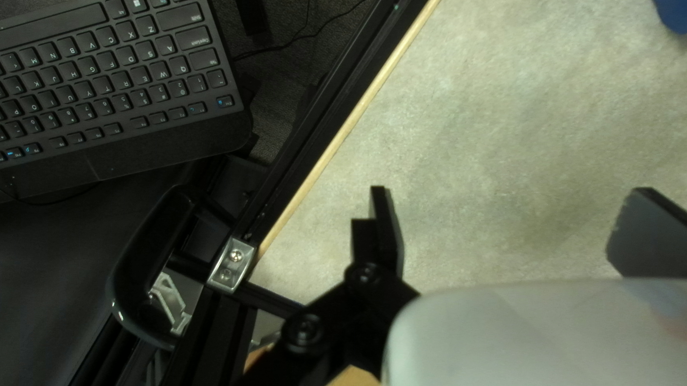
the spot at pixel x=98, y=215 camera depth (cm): 75.7
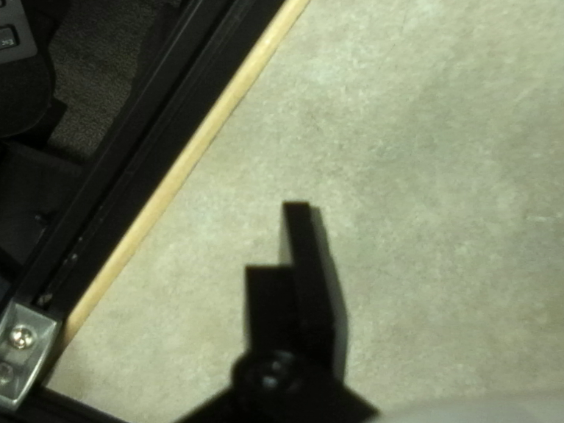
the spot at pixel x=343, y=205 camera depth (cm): 25.7
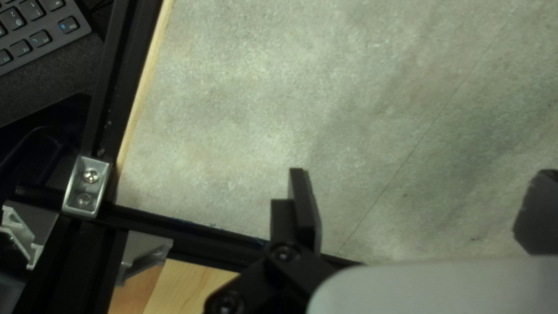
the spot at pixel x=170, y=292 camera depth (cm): 29.6
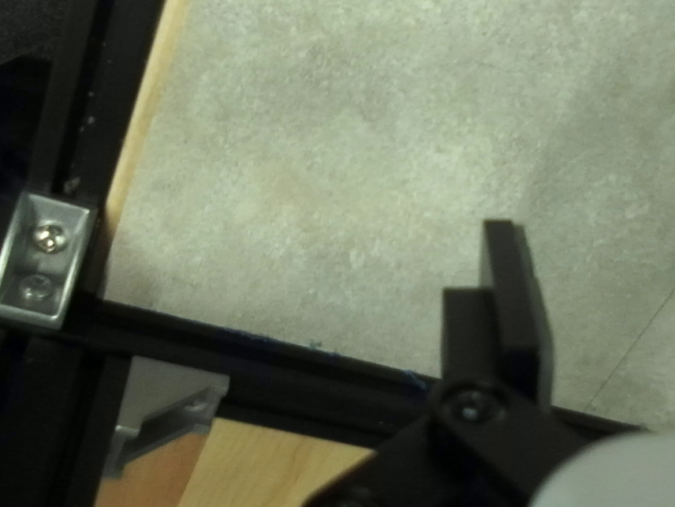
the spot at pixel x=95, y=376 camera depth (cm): 23.4
